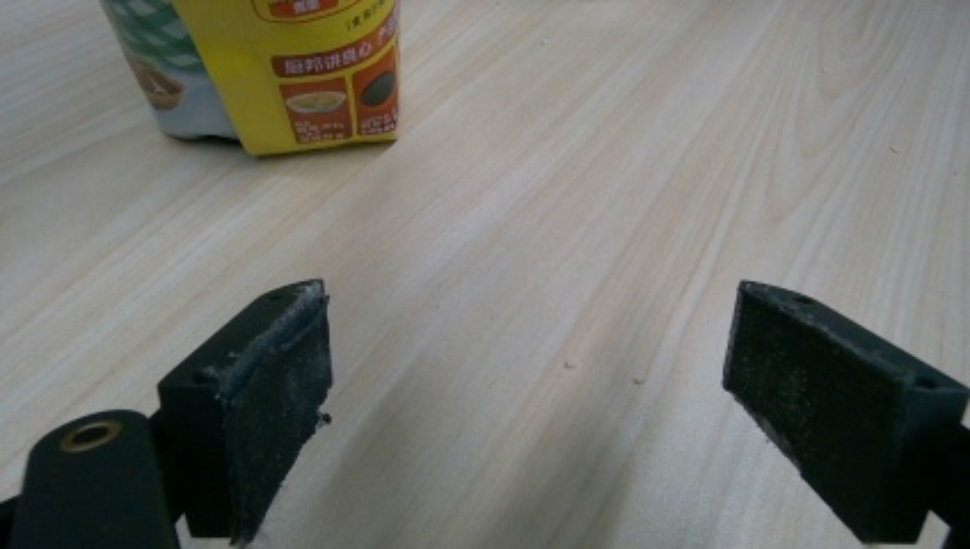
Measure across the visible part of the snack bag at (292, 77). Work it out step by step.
Physical span ≈ 4.7 cm
Edges: (211, 77), (396, 77)
Apparent span = 396 - 211 = 185 px
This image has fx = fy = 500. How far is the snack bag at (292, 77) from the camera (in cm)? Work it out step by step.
Depth = focal length · physical span / apparent span = 500 · 4.7 / 185 = 12.7 cm
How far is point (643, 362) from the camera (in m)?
0.134
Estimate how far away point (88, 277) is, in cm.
13.2
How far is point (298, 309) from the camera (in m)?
0.079
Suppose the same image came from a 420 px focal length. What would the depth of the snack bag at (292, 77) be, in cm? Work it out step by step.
Depth = focal length · physical span / apparent span = 420 · 4.7 / 185 = 10.7 cm
